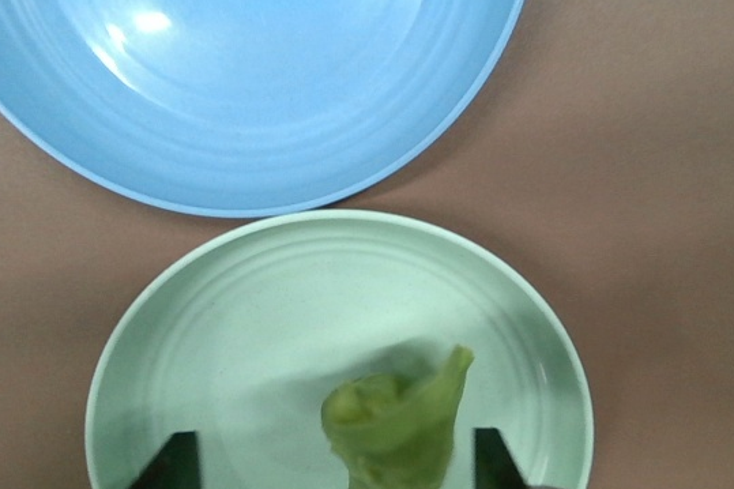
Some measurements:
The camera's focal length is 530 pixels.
Expressed in the hand's own frame, the displacement to the blue plate at (x=236, y=67) is four centimetres left, twelve centimetres up and four centimetres forward.
To center on the wrinkled green lettuce at (x=387, y=424), the arm must translate right.
Relative to the camera, the wrinkled green lettuce at (x=387, y=424) sits at a depth of eighteen centimetres.
